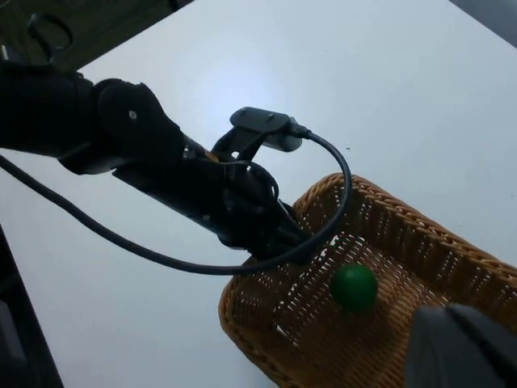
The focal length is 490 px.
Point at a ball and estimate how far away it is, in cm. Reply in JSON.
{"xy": [355, 286], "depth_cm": 48.3}
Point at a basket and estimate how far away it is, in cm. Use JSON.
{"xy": [404, 213], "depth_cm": 47.3}
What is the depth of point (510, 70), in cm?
61.8
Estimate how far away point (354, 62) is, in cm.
67.1
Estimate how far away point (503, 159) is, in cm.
56.7
